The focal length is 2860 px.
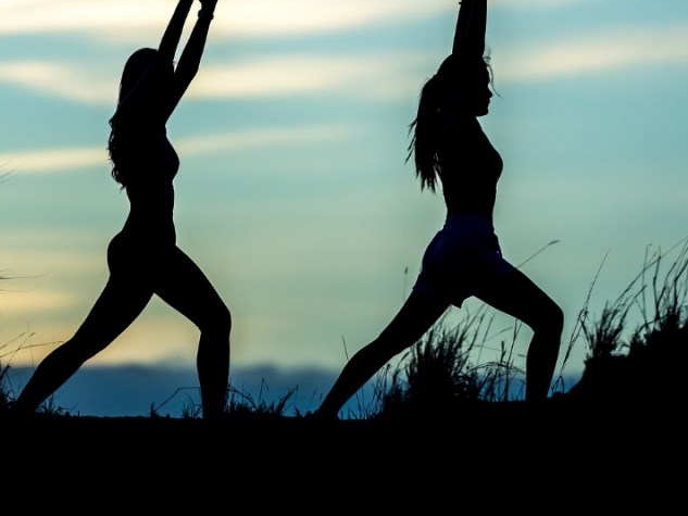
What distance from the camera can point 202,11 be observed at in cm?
1369

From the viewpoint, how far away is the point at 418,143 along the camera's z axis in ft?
45.9

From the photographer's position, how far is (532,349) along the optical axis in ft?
44.7

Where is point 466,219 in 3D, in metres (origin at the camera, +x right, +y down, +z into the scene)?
(0.58, -0.18, 13.57)

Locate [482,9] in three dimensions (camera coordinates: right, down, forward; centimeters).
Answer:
(66, -120, 1376)

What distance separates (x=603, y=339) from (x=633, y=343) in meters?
0.22

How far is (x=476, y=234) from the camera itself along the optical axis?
13504 millimetres

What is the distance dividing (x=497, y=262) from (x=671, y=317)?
143 inches

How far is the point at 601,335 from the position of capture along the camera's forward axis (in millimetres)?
16993

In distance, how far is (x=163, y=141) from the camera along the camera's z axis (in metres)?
13.8

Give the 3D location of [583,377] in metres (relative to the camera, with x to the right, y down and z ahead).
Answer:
(1.41, 0.71, 16.85)

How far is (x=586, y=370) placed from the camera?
16905 millimetres

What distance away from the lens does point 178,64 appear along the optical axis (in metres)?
13.6

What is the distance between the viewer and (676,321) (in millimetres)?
16881

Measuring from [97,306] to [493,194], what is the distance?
2.00m
